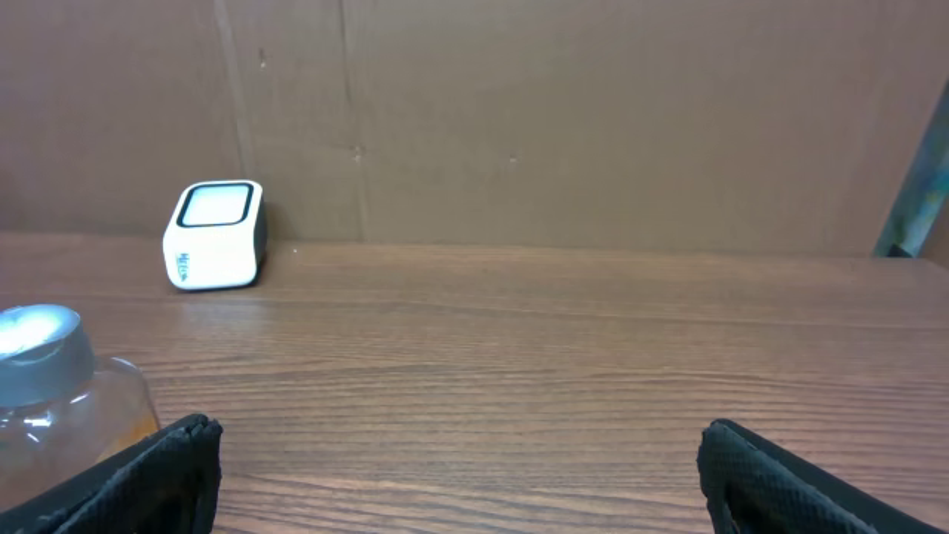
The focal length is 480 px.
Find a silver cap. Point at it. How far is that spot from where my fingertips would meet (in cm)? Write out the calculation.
Where the fingertips would meet: pixel (469, 441), depth ≈ 9.5 cm
Silver cap: pixel (48, 358), depth ≈ 16.5 cm
Ahead = object depth - fingertip depth = 16.5 - 9.5 = 7.0 cm
Right of the fingertips ≈ -14.6 cm
Down from the fingertips ≈ -0.3 cm
Distance = sqrt(ahead^2 + right^2 + down^2) = sqrt(7.0^2 + (-14.6)^2 + (-0.3)^2) = 16.2 cm
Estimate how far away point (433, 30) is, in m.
0.534
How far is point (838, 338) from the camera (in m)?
0.447
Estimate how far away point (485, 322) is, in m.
0.466
